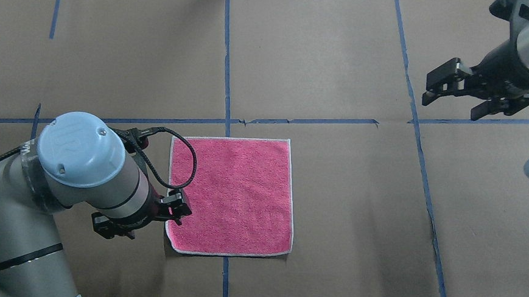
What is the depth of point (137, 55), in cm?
95.3
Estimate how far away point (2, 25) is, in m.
0.980
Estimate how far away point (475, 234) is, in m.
0.817
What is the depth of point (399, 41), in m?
0.974
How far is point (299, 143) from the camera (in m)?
0.883
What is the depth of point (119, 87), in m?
0.927
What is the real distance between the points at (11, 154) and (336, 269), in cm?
57.7
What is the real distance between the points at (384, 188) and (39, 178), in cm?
64.8
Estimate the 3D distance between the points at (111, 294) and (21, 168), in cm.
39.9
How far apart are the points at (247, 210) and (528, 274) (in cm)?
53.4
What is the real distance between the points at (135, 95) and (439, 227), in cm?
67.5
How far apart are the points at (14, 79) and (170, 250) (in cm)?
52.0
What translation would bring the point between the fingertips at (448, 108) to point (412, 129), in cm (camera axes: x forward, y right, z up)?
18.6, 1.7, -1.7
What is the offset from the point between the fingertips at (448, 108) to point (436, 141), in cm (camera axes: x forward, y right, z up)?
17.8, 6.4, -4.3
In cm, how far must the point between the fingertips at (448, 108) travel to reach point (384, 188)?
20.7
